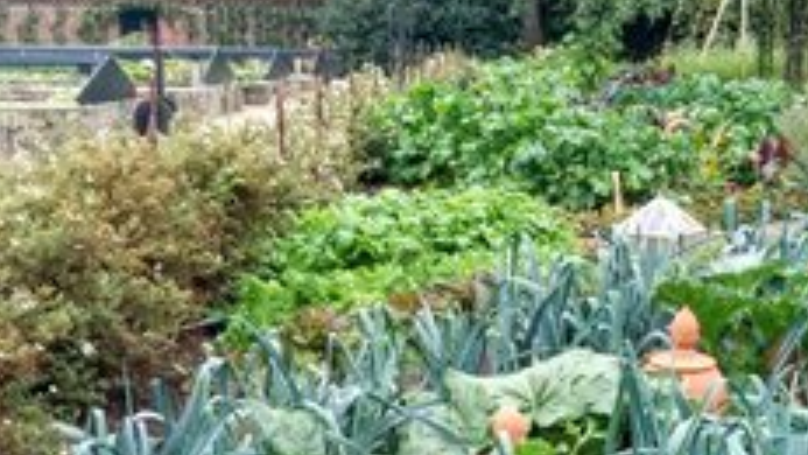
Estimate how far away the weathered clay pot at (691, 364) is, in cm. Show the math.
Edge pixels: (650, 353), (725, 403)
Real size ≈ 20.9 cm
Apparent size = √((725 - 650)² + (403 - 353)²) = 90 px
Focal length ≈ 1610 px
Depth = focal length · real size / apparent size = 1610 · 20.9 / 90 = 373.9 cm
